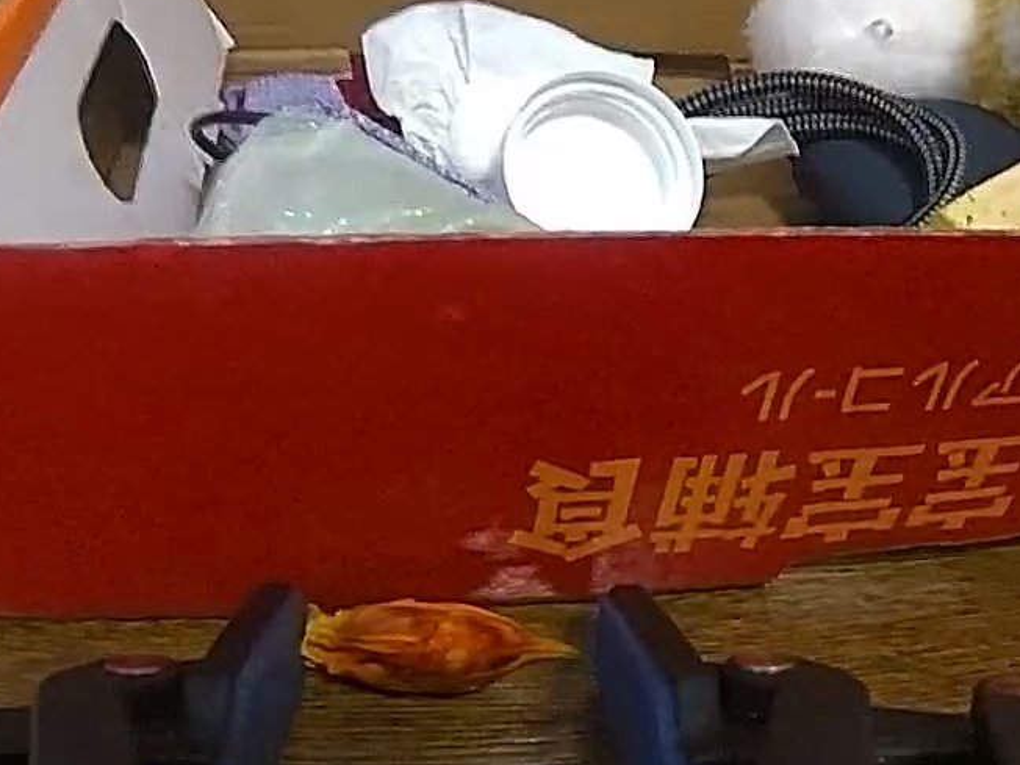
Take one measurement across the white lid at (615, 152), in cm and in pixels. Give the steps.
Actual span ≈ 4.1 cm
Edges: (501, 152), (700, 152)
Span in the image = 700 - 501 = 199 px
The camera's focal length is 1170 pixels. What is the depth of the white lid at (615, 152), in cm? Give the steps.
Depth = focal length · actual span / span in the image = 1170 · 4.1 / 199 = 24.1 cm
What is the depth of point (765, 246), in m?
0.145
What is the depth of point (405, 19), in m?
0.258
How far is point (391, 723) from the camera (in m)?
0.167
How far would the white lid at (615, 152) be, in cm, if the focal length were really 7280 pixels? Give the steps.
Depth = focal length · actual span / span in the image = 7280 · 4.1 / 199 = 150.0 cm
